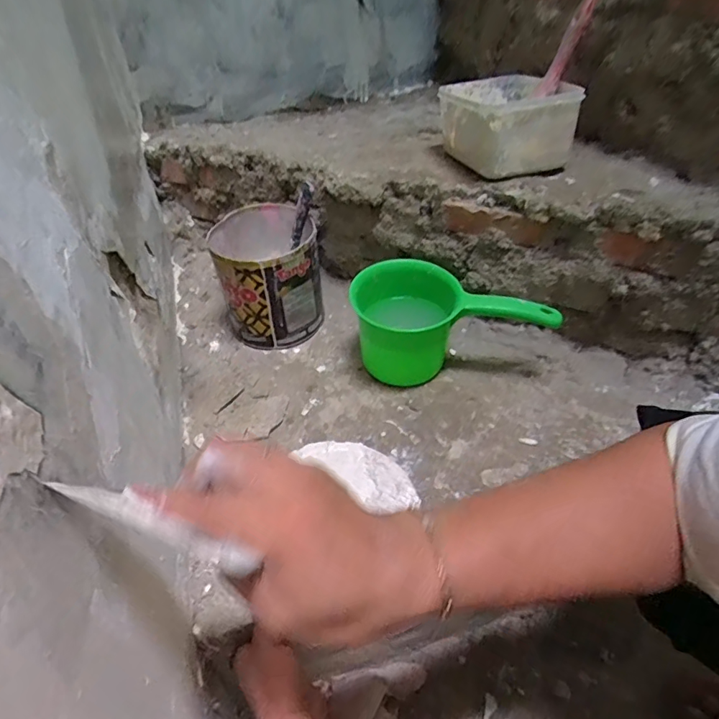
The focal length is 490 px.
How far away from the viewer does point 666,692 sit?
1.827 feet

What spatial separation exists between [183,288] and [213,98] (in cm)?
35.2

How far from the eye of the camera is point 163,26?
2.615 feet

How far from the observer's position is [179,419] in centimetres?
62.2

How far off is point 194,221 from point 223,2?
353 mm

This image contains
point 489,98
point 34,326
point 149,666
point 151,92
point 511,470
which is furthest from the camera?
point 151,92

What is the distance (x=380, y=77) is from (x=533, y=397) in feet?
2.322

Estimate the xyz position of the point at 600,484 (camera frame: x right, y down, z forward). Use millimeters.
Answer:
(145, 75, 298)

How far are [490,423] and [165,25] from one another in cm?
80.2

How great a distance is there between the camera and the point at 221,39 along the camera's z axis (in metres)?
0.842

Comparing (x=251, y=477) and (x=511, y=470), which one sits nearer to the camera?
(x=251, y=477)

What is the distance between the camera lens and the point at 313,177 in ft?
2.398

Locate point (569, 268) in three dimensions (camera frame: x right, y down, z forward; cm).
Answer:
(25.6, -11.1, 60.4)

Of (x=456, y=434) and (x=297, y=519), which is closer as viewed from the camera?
(x=297, y=519)

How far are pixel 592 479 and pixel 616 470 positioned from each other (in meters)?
0.017

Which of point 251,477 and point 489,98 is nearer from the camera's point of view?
point 251,477

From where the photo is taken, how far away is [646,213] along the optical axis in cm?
52.7

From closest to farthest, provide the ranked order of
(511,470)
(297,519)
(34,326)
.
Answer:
(297,519) < (34,326) < (511,470)

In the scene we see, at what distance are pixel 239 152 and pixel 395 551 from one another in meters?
0.701

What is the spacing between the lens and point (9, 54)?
1.107ft

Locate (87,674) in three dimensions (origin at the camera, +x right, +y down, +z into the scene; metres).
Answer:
(-0.126, 0.145, 0.228)

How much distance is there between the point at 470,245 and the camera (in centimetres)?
66.0

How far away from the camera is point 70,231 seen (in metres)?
0.342
